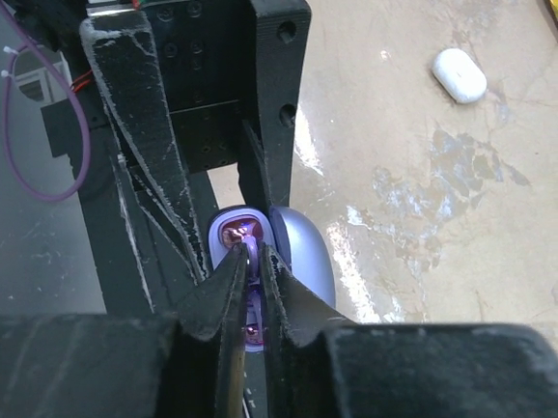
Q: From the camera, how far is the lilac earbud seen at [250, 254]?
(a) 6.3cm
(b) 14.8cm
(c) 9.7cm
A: b
